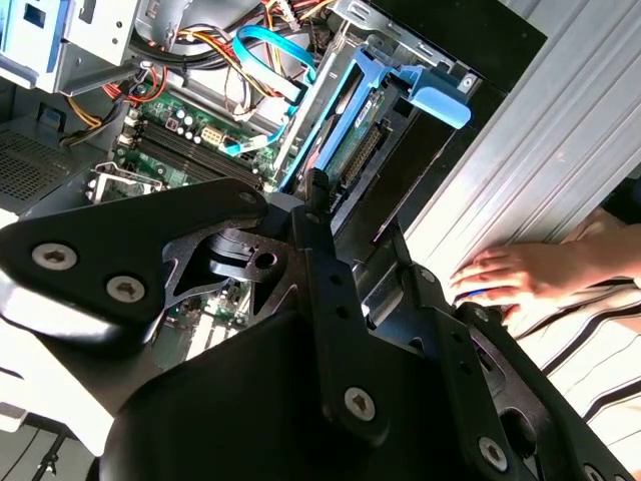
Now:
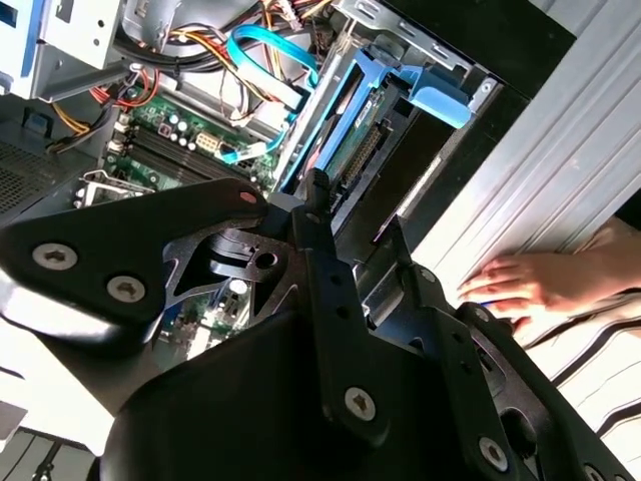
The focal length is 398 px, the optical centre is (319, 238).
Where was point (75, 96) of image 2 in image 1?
[90, 92]
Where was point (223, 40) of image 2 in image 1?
[228, 39]
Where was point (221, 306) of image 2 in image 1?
[224, 293]
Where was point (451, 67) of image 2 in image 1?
[435, 64]
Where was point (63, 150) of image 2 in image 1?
[75, 144]
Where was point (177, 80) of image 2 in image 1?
[184, 77]
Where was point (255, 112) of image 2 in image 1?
[257, 108]
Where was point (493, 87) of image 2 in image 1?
[473, 82]
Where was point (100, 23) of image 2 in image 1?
[118, 24]
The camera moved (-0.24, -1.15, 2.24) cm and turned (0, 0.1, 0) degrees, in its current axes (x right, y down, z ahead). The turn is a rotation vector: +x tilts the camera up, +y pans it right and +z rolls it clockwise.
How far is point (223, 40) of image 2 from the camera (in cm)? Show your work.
Same point in image 1: (228, 39)
Lens distortion: small
Corrected for the turn = (228, 39) rotated by (0, -0.1, 0) degrees = (227, 39)
Parallax in x = 227 - 223 = 4 px, too small to triangulate
Depth ≈ 32.8 cm
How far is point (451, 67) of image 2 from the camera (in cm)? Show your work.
Same point in image 1: (435, 64)
Lens distortion: small
Corrected for the turn = (435, 64) rotated by (0, -0.1, 0) degrees = (434, 64)
Parallax in x = 434 - 451 = -17 px
Pixels from centre = 434 - 319 = 115 px
Depth = (focal length · move right - pixels from centre · move ahead) / parallax = (398 · (-0.24) - 115 · 2.24) / (-17) = (-95.52 - 257.6) / (-17) = -353.12 / (-17) = 20.8 cm
